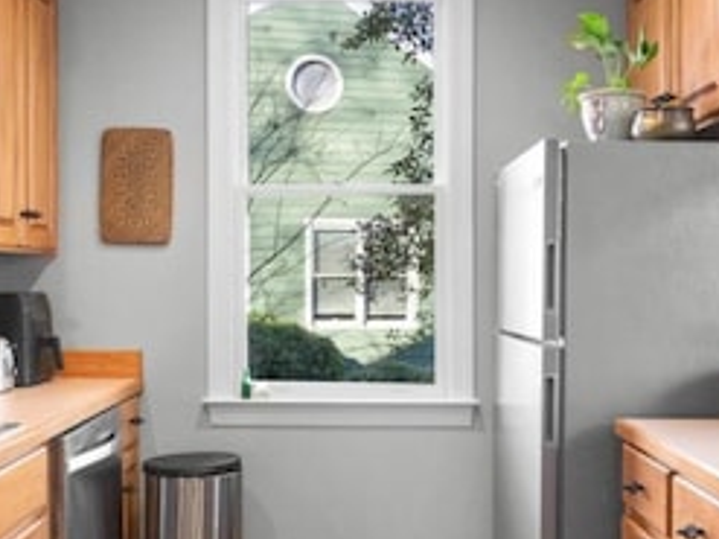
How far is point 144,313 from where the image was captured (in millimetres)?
3725

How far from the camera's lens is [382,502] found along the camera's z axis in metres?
3.72

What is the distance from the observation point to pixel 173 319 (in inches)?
147

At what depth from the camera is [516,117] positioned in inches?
147

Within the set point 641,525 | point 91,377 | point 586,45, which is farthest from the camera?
point 91,377

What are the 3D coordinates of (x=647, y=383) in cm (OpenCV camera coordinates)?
(73, 29, 267)

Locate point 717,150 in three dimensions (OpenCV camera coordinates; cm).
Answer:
(90, -30, 266)

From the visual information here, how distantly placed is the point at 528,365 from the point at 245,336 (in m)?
1.26

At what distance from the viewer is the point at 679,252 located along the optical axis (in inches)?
105

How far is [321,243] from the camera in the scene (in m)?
3.85

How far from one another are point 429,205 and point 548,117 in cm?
52

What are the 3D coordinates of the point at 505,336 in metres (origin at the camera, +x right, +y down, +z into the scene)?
(0.46, 0.21, 3.30)

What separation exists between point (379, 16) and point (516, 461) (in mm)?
1722

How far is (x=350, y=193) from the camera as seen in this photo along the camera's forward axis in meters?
3.84

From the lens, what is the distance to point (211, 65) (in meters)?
3.74

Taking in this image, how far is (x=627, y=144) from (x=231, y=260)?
1.60 meters

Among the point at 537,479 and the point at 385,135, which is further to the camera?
the point at 385,135

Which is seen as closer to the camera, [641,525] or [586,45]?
[641,525]

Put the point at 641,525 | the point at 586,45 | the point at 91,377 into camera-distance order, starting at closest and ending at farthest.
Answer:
1. the point at 641,525
2. the point at 586,45
3. the point at 91,377

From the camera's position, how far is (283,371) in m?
3.85

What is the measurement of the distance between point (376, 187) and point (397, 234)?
186mm

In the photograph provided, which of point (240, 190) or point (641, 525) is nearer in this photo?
point (641, 525)

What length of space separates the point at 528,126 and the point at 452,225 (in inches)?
17.2
